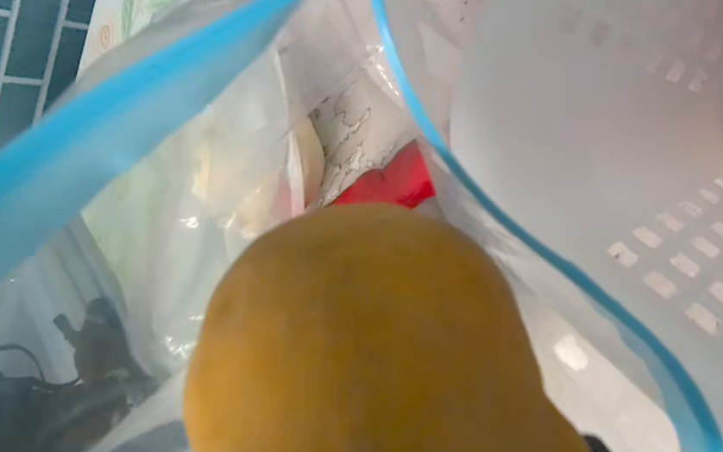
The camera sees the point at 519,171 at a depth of 14.5 cm.
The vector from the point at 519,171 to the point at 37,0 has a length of 57.6 cm.
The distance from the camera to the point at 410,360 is 6.9 cm.
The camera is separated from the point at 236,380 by 7.3 cm.
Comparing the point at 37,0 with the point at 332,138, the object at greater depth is the point at 37,0.
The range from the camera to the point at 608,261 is 13.4 cm.
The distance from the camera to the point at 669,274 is 13.5 cm.
